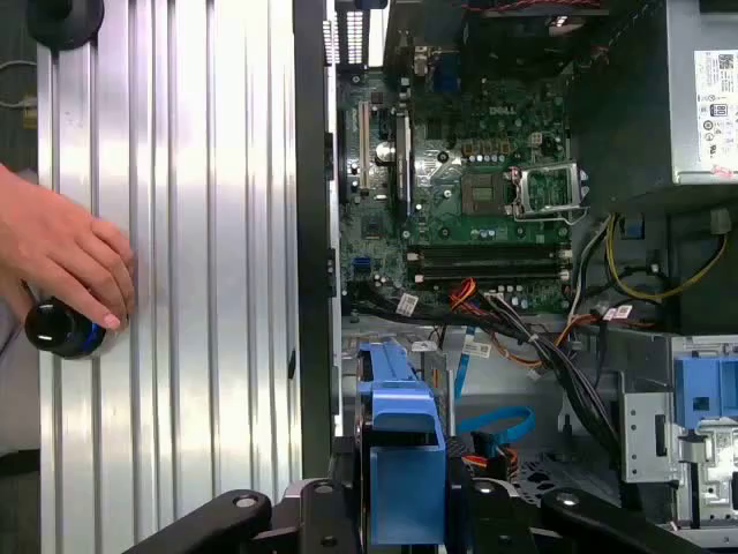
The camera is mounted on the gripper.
**Question:** Suppose a calibration error shifted a marker from the black knob to the blue carrier. In which direction is the shift, left or right?
**Answer:** right

**Question:** Would a stick that only spans the distance from the camera to the black knob be long enough to touch the blue carrier from the camera?
**Answer:** yes

**Question:** If the arm on the image's left takes whichever of the two is further left, which does it take, the black knob or the blue carrier?
**Answer:** the black knob

